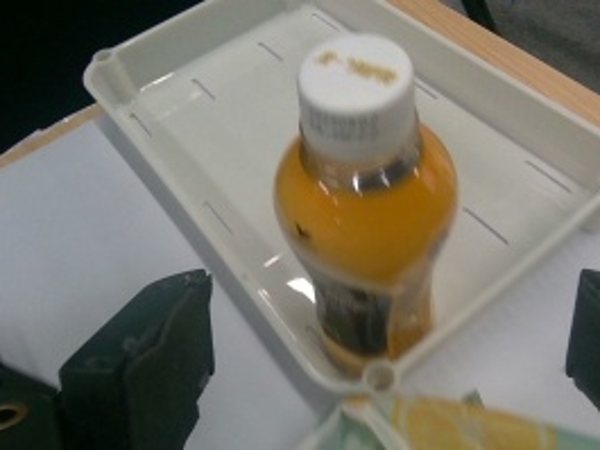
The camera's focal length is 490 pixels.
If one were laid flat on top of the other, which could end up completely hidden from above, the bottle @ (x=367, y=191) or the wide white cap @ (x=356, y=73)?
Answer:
the wide white cap
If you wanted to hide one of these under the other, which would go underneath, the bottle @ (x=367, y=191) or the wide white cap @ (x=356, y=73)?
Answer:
the wide white cap
